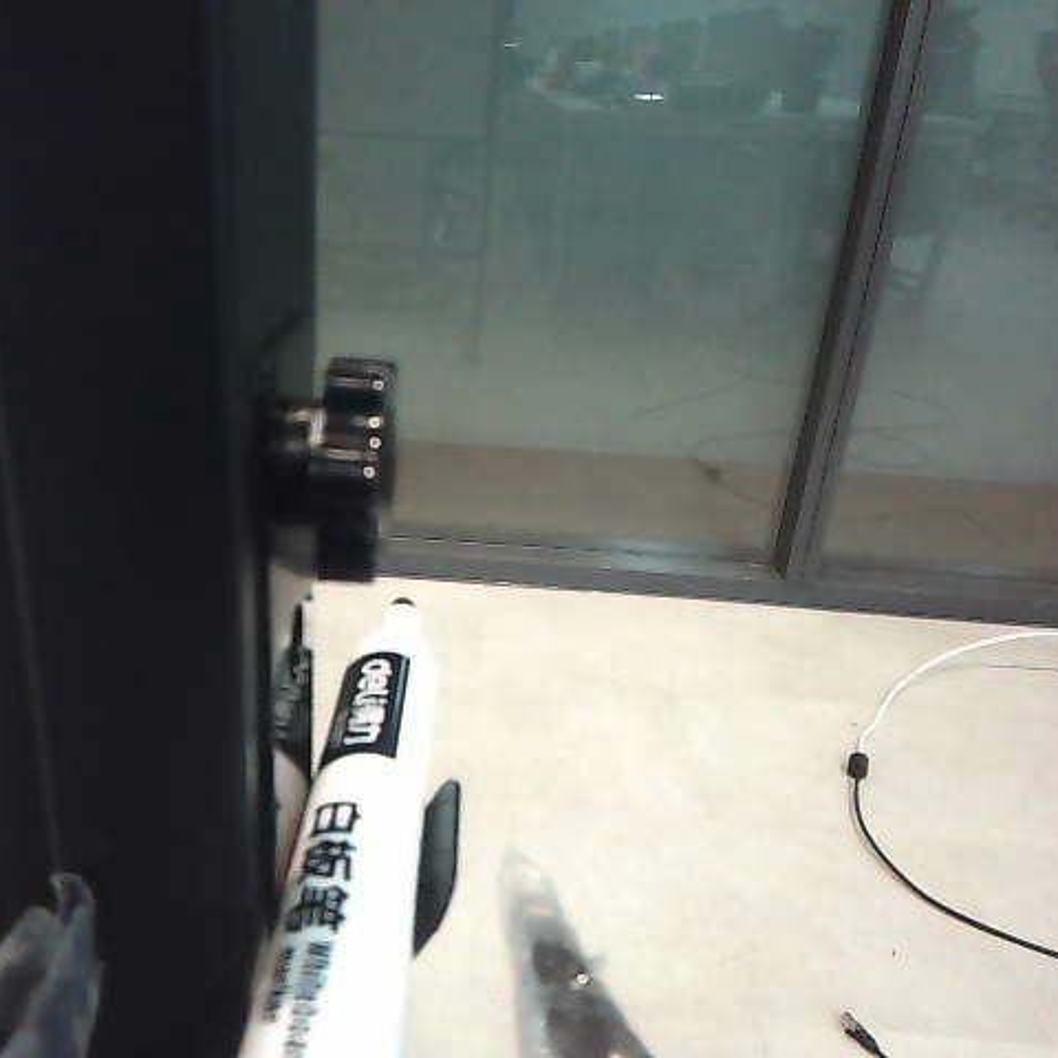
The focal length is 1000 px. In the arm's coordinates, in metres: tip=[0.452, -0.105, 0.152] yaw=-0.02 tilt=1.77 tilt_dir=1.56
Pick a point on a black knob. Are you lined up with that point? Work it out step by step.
Black knob: at (325, 452)
Spot straight below the gripper: (299, 936)
Error right in the picture ≈ 0.000 m
Error up in the picture ≈ 0.006 m
Picture right, in the arm's axes = (cos(yaw), sin(yaw)) = (cos(-0.02), sin(-0.02)) = (1.000, -0.020)
Picture up, in the arm's axes = (-sin(yaw), cos(yaw)) = (0.020, 1.000)
Move = error right × picture right + error up × picture up = 0.000 × (1.000, -0.020) + 0.006 × (0.020, 1.000) = (0.000, 0.006) m
Target = tip + move = (0.452, -0.105) + (0.000, 0.006) = (0.452, -0.099) m
Distance to move = √(0.000² + 0.006²) = 0.006 m
Lined up (within 0.02 m)? 0.006 < 0.02, so yes
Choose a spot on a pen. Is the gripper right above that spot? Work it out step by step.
Pen: at (355, 838)
Spot straight below the gripper: (299, 936)
Error right in the picture ≈ 0.004 m
Error up in the picture ≈ 0.014 m
Picture right, in the arm's axes = (cos(yaw), sin(yaw)) = (cos(-0.02), sin(-0.02)) = (1.000, -0.020)
Picture up, in the arm's axes = (-sin(yaw), cos(yaw)) = (0.020, 1.000)
Move = error right × picture right + error up × picture up = 0.004 × (1.000, -0.020) + 0.014 × (0.020, 1.000) = (0.004, 0.014) m
Target = tip + move = (0.452, -0.105) + (0.004, 0.014) = (0.456, -0.091) m
Distance to move = √(0.004² + 0.014²) = 0.015 m
Lined up (within 0.02 m)? 0.015 < 0.02, so yes
